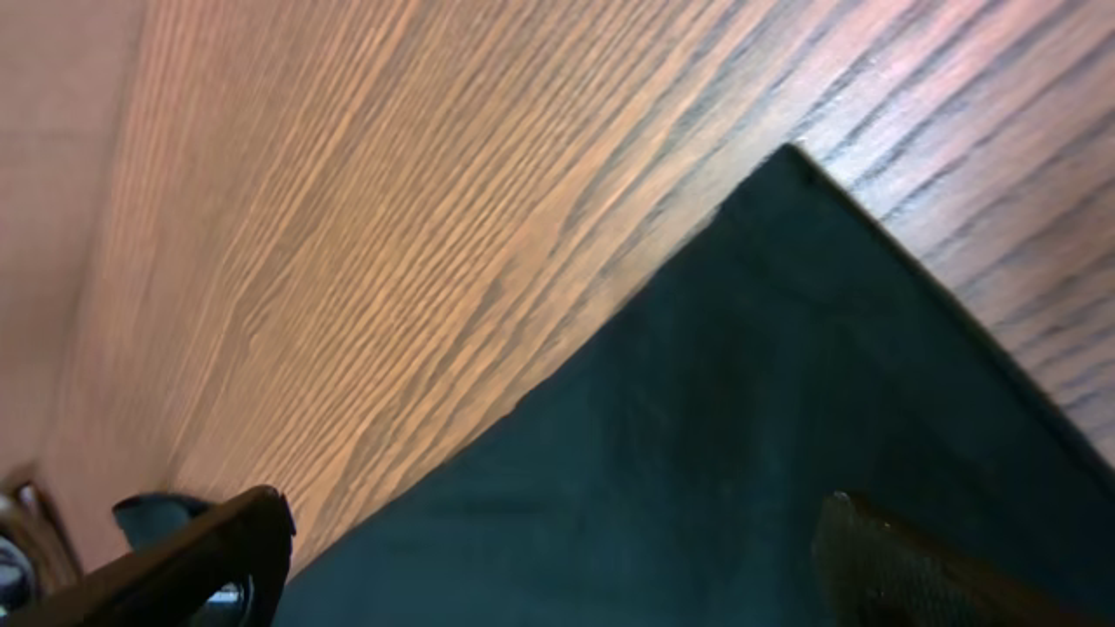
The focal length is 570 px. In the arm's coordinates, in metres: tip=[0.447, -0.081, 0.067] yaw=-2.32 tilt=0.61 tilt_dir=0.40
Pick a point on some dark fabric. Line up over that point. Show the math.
Dark fabric: at (791, 377)
Where the gripper would land: (697, 393)
Offset right in the picture: about 0.024 m
Offset up in the picture: about 0.008 m
Picture right, in the arm's axes = (cos(yaw), sin(yaw)) = (cos(-2.32), sin(-2.32)) = (-0.681, -0.732)
Picture up, in the arm's axes = (-sin(yaw), cos(yaw)) = (0.732, -0.681)
Move = offset right * picture right + offset up * picture up = 0.024 * (-0.681, -0.732) + 0.008 * (0.732, -0.681) = (-0.010, -0.023) m
Goal = tip + move = (0.447, -0.081) + (-0.010, -0.023) = (0.437, -0.104) m
Distance to move = sqrt((-0.010)^2 + (-0.023)^2) = 0.025 m
Lined up already (within 0.02 m)? 0.025 >= 0.02, so no
